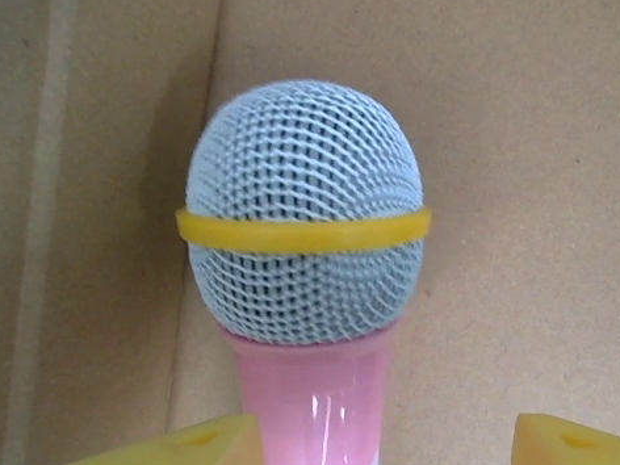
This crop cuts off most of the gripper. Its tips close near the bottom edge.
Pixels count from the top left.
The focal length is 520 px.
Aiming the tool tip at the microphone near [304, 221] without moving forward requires 0.014 meters to the left and 0.038 meters up.
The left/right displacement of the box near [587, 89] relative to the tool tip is 0.054 meters to the right.
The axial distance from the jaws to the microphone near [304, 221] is 0.011 meters.
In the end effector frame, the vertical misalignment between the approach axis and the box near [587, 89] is 0.051 meters up.
